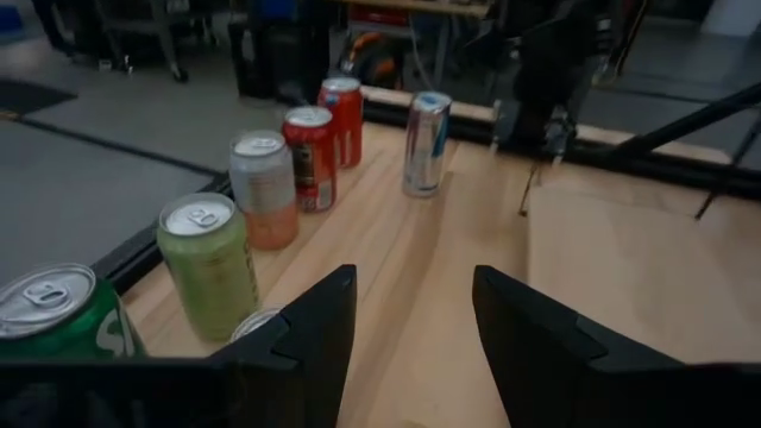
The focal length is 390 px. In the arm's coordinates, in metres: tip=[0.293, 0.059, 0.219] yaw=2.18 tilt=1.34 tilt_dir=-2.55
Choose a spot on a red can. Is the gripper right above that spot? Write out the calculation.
Red can: at (307, 125)
Spot straight below the gripper: below the picture
Offset right in the picture ≈ -0.093 m
Offset up in the picture ≈ 0.342 m
Picture right, in the arm's axes = (cos(yaw), sin(yaw)) = (cos(2.18), sin(2.18)) = (-0.572, 0.820)
Picture up, in the arm's axes = (-sin(yaw), cos(yaw)) = (-0.820, -0.572)
Move = offset right * picture right + offset up * picture up = -0.093 * (-0.572, 0.820) + 0.342 * (-0.820, -0.572) = (-0.227, -0.272) m
Goal = tip + move = (0.293, 0.059) + (-0.227, -0.272) = (0.066, -0.213) m
Distance to move = sqrt((-0.227)^2 + (-0.272)^2) = 0.354 m
Lined up (within 0.02 m)? 0.354 >= 0.02, so no
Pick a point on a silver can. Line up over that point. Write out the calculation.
Silver can: at (426, 123)
Spot straight below the gripper: below the picture
Offset right in the picture ≈ 0.047 m
Offset up in the picture ≈ 0.387 m
Picture right, in the arm's axes = (cos(yaw), sin(yaw)) = (cos(2.18), sin(2.18)) = (-0.572, 0.820)
Picture up, in the arm's axes = (-sin(yaw), cos(yaw)) = (-0.820, -0.572)
Move = offset right * picture right + offset up * picture up = 0.047 * (-0.572, 0.820) + 0.387 * (-0.820, -0.572) = (-0.344, -0.183) m
Goal = tip + move = (0.293, 0.059) + (-0.344, -0.183) = (-0.051, -0.124) m
Distance to move = sqrt((-0.344)^2 + (-0.183)^2) = 0.390 m
Already lined up (within 0.02 m)? 0.390 >= 0.02, so no
